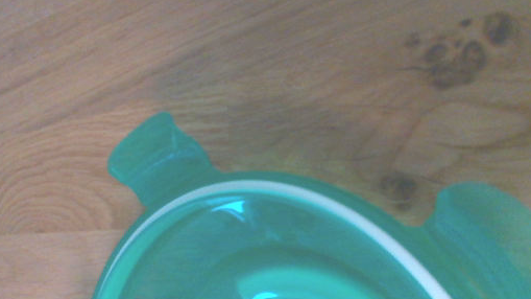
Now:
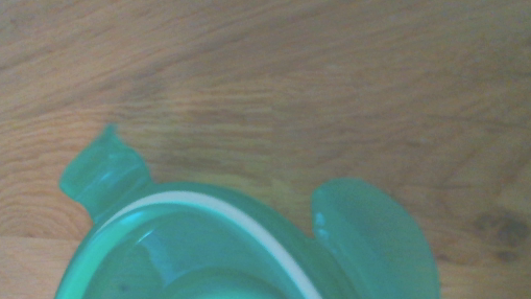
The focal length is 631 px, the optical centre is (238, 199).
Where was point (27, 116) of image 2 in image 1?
[31, 130]
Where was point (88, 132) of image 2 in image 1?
[83, 139]
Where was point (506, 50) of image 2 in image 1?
[390, 51]
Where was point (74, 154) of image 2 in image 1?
[73, 158]
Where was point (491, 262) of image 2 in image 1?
[392, 213]
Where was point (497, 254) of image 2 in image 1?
[395, 206]
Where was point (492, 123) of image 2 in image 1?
[385, 108]
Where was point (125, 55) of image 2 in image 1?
[109, 73]
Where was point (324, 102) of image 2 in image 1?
[266, 100]
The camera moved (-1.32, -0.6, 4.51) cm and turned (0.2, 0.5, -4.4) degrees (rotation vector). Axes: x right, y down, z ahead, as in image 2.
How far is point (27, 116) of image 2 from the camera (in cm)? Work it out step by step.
Match in image 1: (31, 130)
Lens distortion: small
Corrected for the turn = (31, 130) rotated by (-0.2, -0.5, 4.4) degrees = (31, 116)
Parallax in x = 31 - 27 = 4 px, too small to triangulate
Depth ≈ 27.4 cm
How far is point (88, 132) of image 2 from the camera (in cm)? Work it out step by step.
Match in image 1: (83, 139)
Lens distortion: small
Corrected for the turn = (83, 139) rotated by (-0.2, -0.5, 4.4) degrees = (82, 129)
Parallax in x = 82 - 88 = -6 px, too small to triangulate
Depth ≈ 24.5 cm
